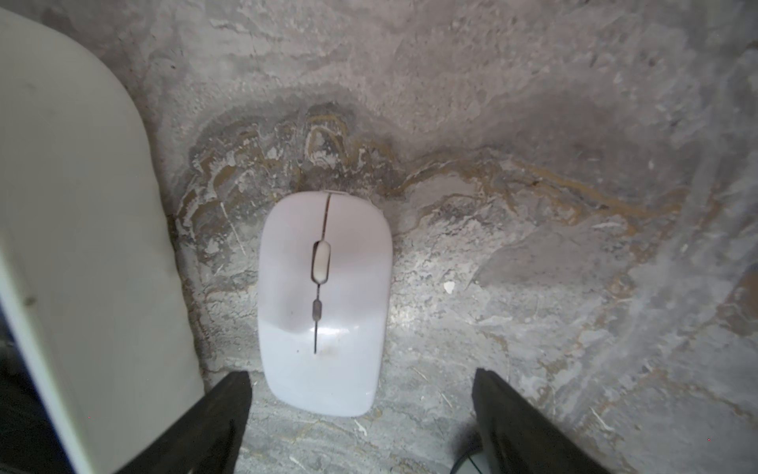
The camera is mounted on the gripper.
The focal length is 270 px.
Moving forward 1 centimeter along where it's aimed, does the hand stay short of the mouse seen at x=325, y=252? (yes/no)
Yes.
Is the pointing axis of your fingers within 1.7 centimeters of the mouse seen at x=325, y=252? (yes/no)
No.
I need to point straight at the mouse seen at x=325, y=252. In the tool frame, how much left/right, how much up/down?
1.6 centimeters to the left, then 3.5 centimeters up.
